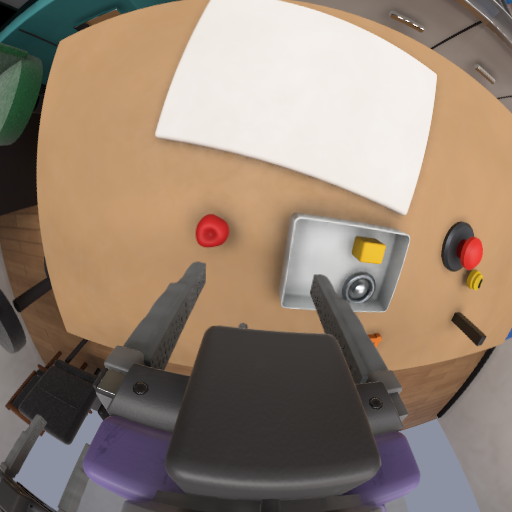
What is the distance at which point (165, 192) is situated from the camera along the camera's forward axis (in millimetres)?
364

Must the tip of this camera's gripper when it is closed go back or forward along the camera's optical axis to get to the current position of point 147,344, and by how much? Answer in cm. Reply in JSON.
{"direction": "back", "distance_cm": 9.1}

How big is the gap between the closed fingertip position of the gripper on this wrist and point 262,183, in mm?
235

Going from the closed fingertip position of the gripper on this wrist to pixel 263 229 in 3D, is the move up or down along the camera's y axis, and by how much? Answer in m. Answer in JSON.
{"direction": "up", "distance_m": 0.063}

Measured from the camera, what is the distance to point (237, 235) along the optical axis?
0.390 m

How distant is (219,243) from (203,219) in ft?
0.147

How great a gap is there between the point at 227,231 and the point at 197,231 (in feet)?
0.153

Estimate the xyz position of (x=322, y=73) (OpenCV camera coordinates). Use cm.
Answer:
(11.0, -30.2, 27.3)

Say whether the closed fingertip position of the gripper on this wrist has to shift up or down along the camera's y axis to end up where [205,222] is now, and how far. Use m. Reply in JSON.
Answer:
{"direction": "up", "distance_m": 0.068}

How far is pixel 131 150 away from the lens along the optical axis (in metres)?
0.336

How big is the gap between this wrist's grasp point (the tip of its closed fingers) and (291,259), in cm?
24.1

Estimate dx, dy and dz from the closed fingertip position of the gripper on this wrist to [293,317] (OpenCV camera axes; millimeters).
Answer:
(75, 110, 279)

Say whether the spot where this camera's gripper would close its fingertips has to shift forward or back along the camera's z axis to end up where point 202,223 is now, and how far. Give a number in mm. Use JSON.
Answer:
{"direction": "forward", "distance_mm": 164}

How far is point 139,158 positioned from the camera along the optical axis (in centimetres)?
34.2

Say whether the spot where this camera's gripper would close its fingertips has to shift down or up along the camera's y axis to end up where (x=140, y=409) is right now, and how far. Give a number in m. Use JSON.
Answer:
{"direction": "down", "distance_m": 0.022}

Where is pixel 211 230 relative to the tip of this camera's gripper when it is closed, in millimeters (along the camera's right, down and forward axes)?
(-71, -56, 170)

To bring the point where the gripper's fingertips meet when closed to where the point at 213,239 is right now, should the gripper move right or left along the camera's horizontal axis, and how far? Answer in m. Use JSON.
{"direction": "left", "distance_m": 0.068}

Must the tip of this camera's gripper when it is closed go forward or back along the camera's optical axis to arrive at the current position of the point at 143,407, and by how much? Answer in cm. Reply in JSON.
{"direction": "back", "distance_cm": 12.5}

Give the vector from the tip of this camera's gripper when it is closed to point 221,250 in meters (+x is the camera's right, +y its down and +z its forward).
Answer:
(-0.064, -0.027, 0.232)

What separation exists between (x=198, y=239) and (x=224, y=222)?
0.159 ft
